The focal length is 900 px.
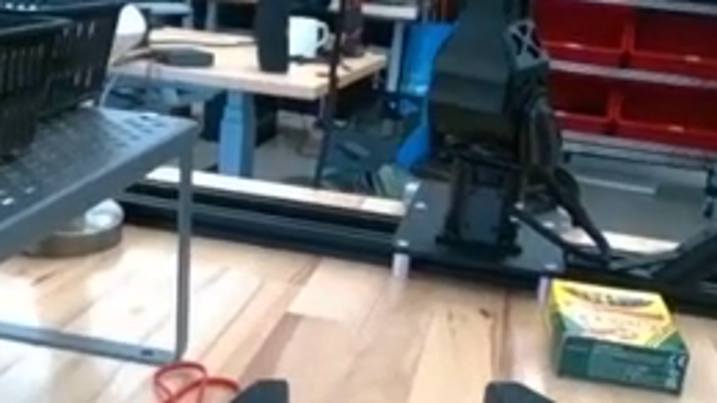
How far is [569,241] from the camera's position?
2.271 ft

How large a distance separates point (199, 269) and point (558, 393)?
10.63 inches

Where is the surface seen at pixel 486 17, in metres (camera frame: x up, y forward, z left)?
(0.123, 0.621, -0.085)

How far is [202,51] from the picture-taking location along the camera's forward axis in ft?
7.064

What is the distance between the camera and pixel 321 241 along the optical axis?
697mm

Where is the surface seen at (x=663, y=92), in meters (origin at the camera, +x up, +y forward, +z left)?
(0.477, 4.102, -1.349)

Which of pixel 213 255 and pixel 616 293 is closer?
pixel 616 293

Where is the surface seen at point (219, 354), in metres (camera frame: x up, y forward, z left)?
(-0.089, 0.509, 0.081)

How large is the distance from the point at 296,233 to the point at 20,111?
37.0cm

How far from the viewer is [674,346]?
1.717 ft

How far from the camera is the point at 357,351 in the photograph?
0.533m

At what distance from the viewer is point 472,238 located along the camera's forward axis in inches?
26.63

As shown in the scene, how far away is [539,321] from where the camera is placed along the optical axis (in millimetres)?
606

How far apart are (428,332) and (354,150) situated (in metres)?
1.891

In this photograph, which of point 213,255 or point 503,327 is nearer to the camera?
point 503,327

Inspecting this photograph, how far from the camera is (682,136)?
4089 millimetres

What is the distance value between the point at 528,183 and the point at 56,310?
13.81 inches

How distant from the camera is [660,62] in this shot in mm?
4070

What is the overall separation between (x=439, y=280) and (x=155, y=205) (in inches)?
9.33

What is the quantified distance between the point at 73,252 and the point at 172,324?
13.5 cm
